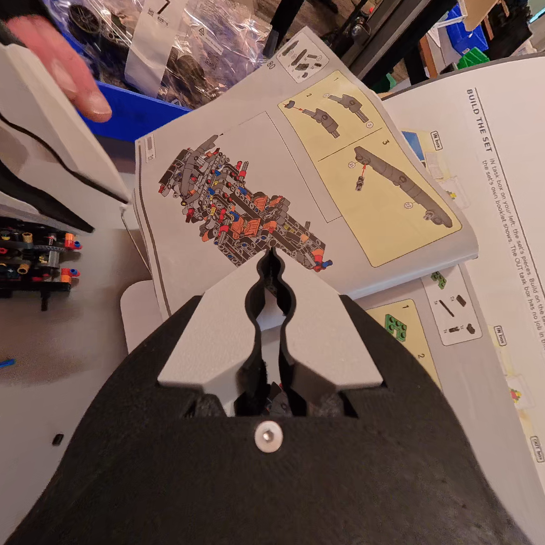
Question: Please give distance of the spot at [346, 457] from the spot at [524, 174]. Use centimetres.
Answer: Somewhere around 21.1 cm.

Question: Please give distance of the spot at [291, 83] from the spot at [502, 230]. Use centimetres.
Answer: Somewhere around 18.4 cm.

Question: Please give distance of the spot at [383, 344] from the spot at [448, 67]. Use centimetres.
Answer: Somewhere around 171.3 cm.

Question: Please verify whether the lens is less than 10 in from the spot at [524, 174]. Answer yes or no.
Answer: Yes.

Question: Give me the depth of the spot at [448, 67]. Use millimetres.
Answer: It's about 1169 mm away.

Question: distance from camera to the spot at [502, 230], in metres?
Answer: The depth is 0.152 m.

